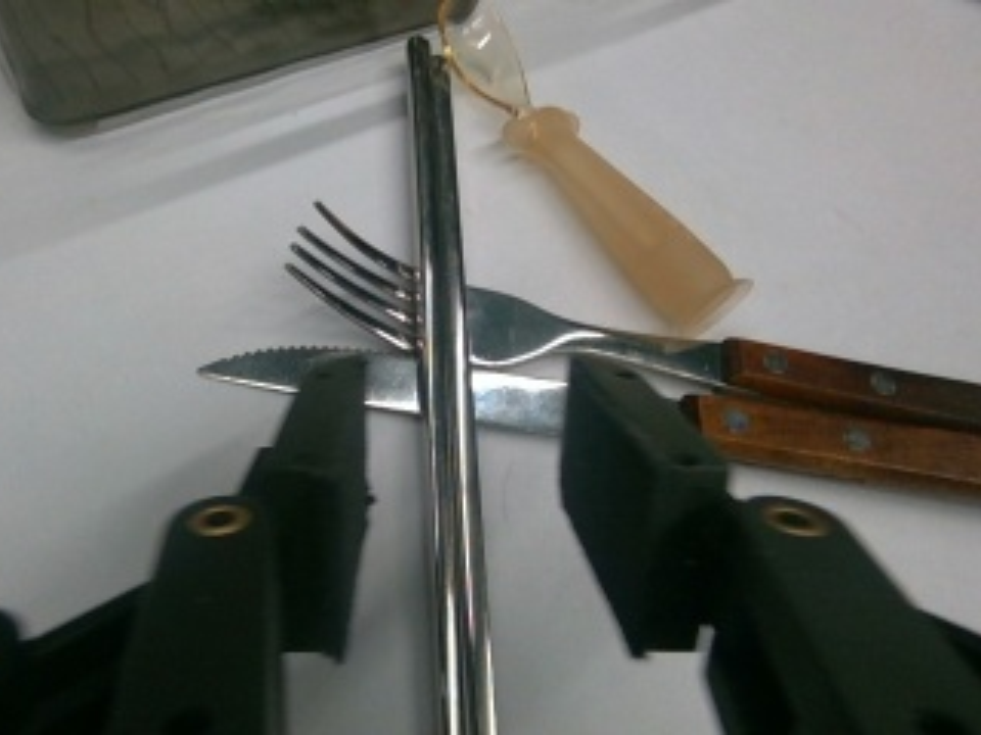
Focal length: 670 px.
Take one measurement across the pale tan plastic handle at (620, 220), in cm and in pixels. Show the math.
Actual size ≈ 7.8 cm
Opposite edges: (514, 120), (719, 314)
Size in the image = √((719 − 514)² + (314 − 120)²) = 282 px
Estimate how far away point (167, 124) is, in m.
0.187
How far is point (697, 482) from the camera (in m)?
0.073
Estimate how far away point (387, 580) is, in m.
0.129
